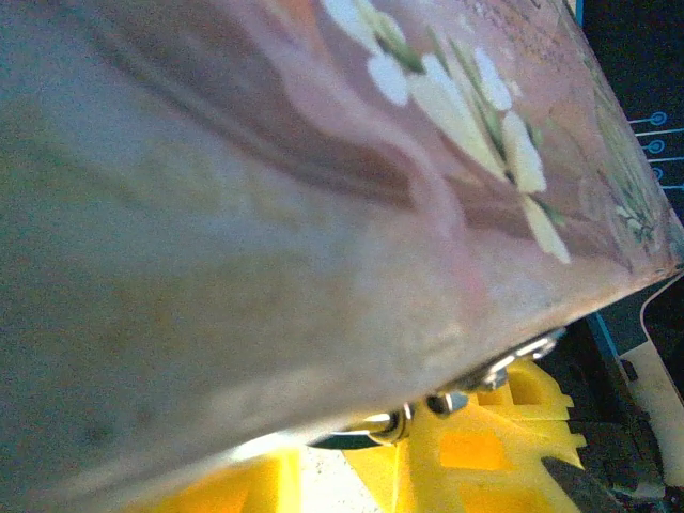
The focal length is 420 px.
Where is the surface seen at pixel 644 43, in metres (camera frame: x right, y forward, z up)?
(0.408, 0.555, 0.286)

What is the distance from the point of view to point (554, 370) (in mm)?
134

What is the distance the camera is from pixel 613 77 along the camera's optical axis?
1.905ft

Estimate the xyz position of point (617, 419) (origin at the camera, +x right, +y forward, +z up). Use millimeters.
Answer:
(86, 129, -51)

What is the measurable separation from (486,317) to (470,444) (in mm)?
21

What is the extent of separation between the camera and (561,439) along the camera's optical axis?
117 millimetres

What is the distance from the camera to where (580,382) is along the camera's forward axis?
136 mm

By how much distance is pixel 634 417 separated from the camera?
0.129 metres

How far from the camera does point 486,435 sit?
68 millimetres

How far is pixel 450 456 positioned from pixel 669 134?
2.154 ft

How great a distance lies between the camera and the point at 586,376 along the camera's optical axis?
138 mm

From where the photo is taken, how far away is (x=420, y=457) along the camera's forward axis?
69 millimetres

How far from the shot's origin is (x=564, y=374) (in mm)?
135

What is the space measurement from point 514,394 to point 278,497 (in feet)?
0.318

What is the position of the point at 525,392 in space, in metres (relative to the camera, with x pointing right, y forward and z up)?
(0.056, 0.126, -0.042)

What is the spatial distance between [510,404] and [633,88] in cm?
63.0

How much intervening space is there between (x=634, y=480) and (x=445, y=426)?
0.289ft
